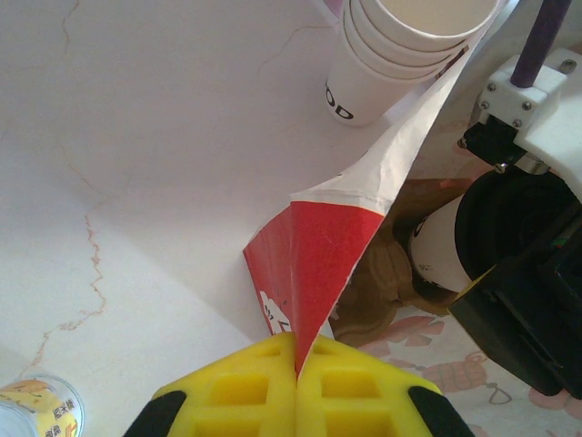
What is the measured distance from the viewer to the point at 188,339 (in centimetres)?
30.6

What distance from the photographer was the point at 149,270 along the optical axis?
310 millimetres

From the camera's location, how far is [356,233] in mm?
71

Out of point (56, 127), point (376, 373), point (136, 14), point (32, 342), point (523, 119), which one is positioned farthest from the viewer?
point (136, 14)

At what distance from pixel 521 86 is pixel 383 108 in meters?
0.17

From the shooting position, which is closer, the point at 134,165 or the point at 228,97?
the point at 134,165

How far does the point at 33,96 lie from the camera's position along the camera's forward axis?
321mm

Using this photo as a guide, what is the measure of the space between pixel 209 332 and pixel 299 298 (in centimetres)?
25.6

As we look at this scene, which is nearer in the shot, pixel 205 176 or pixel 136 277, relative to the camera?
pixel 136 277

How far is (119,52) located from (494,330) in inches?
14.76

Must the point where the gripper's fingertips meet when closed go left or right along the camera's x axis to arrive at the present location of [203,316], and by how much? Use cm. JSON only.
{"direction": "left", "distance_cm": 7.8}

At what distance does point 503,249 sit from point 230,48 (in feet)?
0.99

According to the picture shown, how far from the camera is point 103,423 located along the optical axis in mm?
287

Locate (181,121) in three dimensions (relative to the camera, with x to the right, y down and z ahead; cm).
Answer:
(-10.3, -9.1, 33.6)

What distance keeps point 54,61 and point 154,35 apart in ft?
0.31

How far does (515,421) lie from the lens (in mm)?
323

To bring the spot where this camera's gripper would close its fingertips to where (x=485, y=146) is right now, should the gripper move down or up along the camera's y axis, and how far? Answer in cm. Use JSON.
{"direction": "up", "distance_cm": 6.7}

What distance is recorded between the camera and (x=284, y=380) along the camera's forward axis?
6.8 cm

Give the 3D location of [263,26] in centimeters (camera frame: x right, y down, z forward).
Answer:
(-2.9, -19.5, 36.2)

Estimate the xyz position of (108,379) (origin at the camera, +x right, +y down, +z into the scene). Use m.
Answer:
(-0.151, 0.133, 0.293)

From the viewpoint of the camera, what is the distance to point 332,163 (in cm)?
34.9

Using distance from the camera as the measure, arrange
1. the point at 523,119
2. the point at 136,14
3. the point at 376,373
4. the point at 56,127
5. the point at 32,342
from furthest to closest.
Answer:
the point at 136,14, the point at 56,127, the point at 32,342, the point at 523,119, the point at 376,373

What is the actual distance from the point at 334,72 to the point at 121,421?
1.109 feet

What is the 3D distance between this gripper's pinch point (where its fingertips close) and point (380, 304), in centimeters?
23.7

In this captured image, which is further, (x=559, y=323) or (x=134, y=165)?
(x=134, y=165)

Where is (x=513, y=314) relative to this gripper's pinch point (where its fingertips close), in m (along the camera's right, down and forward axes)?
(0.092, 0.006, 0.056)

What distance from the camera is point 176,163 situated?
329 mm
